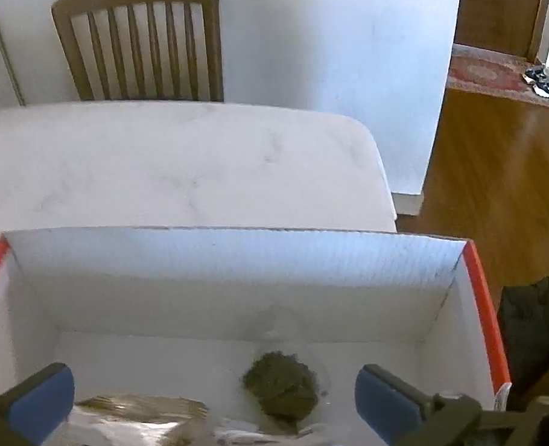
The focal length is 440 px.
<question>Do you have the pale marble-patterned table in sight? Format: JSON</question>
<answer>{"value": true}</answer>
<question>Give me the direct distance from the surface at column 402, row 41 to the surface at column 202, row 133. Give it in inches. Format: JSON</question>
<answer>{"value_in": 32.1}</answer>
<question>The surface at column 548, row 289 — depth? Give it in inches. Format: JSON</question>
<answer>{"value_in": 19.9}</answer>
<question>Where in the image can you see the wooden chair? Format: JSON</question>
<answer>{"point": [141, 38]}</answer>
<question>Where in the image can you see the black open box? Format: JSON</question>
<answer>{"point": null}</answer>
